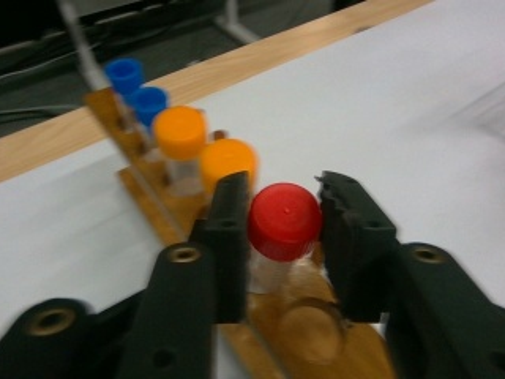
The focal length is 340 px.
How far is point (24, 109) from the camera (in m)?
1.406
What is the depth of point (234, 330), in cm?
19.0
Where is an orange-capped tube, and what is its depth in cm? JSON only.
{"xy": [179, 123], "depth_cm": 13.4}
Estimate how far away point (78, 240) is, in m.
0.248
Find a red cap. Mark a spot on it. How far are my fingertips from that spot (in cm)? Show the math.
Where the fingertips would meet: at (281, 212), depth ≈ 11.4 cm
Red cap: at (283, 217), depth ≈ 8.7 cm
Forward = object depth - fingertip depth = 8.7 - 11.4 = -2.7 cm
Right of the fingertips ≈ -0.2 cm
Down from the fingertips ≈ -0.1 cm
Straight-line distance = √(forward² + right² + down²) = √((-2.7)² + (-0.2)² + (-0.1)²) = 2.7 cm
